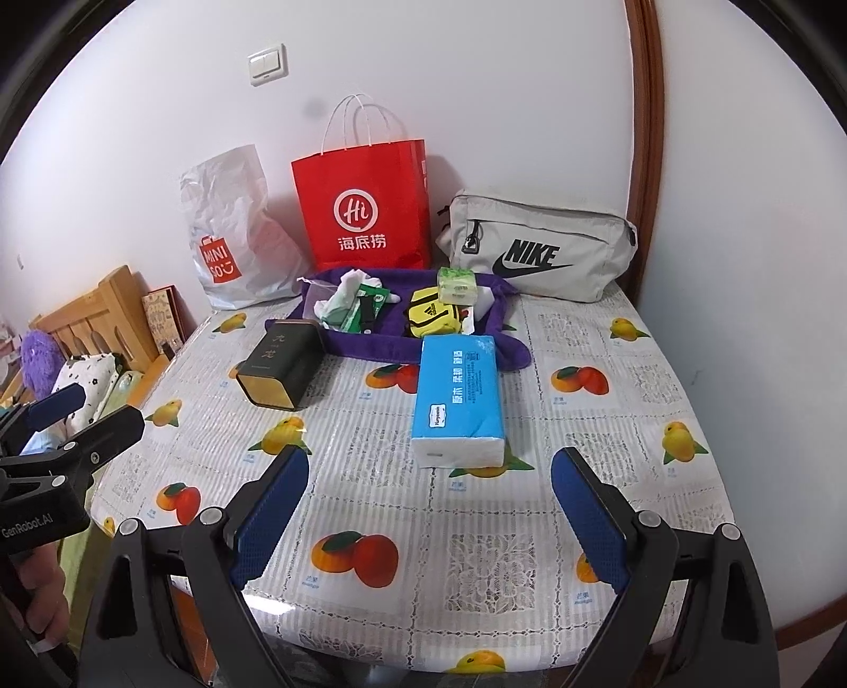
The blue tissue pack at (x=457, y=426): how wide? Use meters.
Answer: 0.083 meters or so.
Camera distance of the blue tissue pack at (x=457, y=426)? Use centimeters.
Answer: The depth is 29.7 centimeters.
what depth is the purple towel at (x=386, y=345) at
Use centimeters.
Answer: The depth is 44.2 centimeters.
